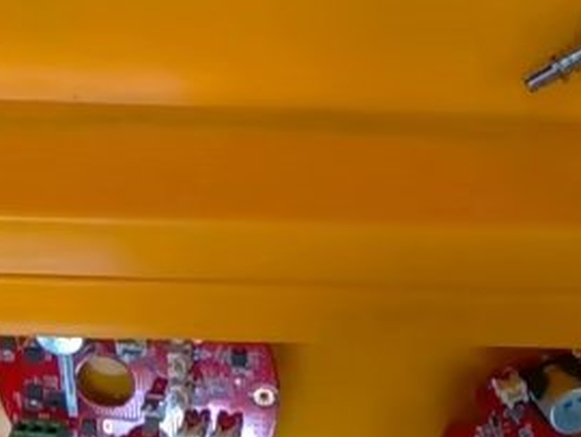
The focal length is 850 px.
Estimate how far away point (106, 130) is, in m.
0.229
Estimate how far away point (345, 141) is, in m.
0.230
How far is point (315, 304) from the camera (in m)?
0.190
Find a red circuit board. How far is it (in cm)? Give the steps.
Position in the image: (168, 386)
Endpoints: (10, 419), (275, 423)
Apparent size = sqrt((275 - 10)^2 + (423 - 419)^2) = 265 px
Real size: about 8.6 cm
Depth = focal length * real size / apparent size = 850 * 8.6 / 265 = 27.6 cm
